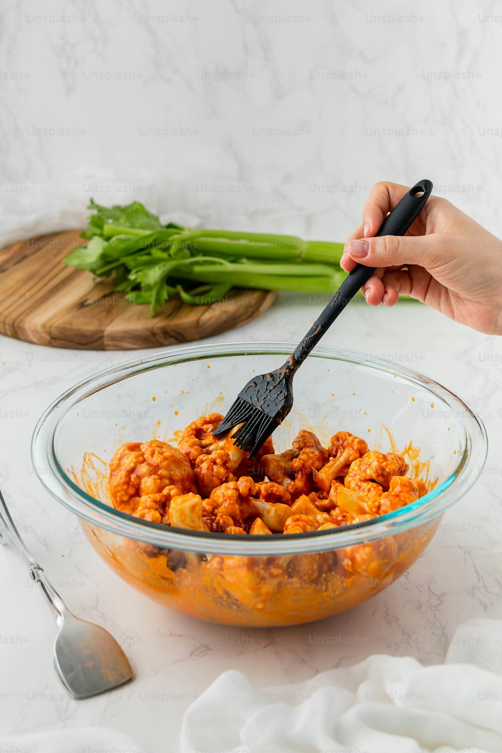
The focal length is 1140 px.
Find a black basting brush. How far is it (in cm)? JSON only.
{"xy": [278, 383], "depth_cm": 70.6}
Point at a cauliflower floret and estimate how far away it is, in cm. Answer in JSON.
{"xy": [147, 476], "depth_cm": 65.3}
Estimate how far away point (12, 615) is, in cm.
65.9
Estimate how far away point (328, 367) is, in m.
0.763
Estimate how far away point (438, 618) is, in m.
0.653
